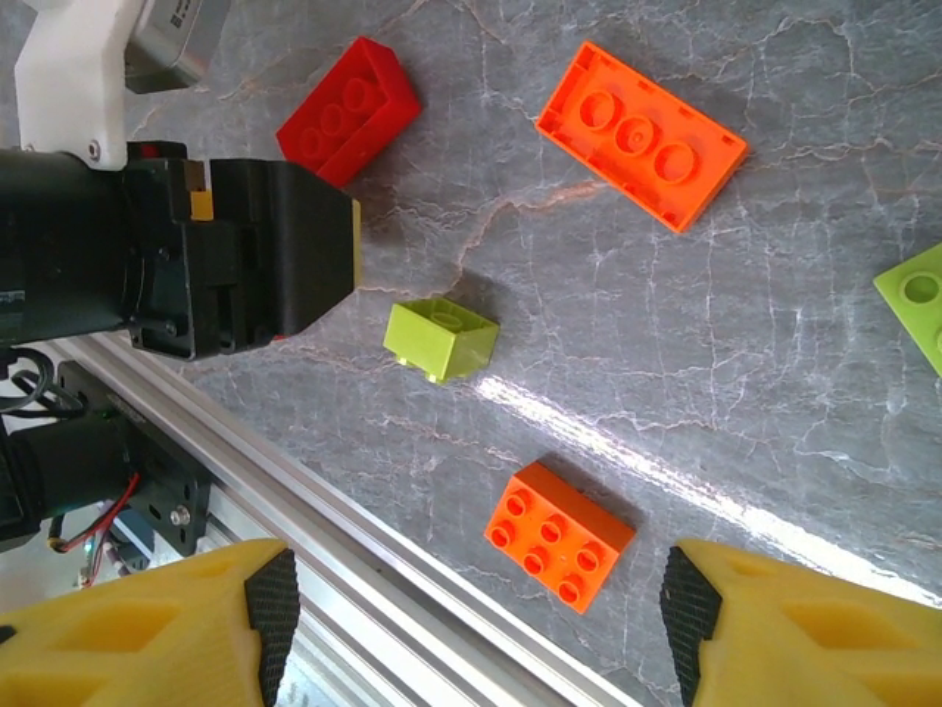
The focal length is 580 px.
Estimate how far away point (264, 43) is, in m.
0.29
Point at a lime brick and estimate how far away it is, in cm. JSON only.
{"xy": [440, 338], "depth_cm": 21.3}
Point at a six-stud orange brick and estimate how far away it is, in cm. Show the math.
Pixel: (560, 535)
Edges: (503, 495), (610, 573)
Apparent size = sqrt((610 - 503)^2 + (573 - 495)^2) = 132 px
Physical size ≈ 4.7 cm
Depth = focal length * physical size / apparent size = 580 * 4.7 / 132 = 20.7 cm
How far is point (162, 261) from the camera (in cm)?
16.9
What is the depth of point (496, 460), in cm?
24.5
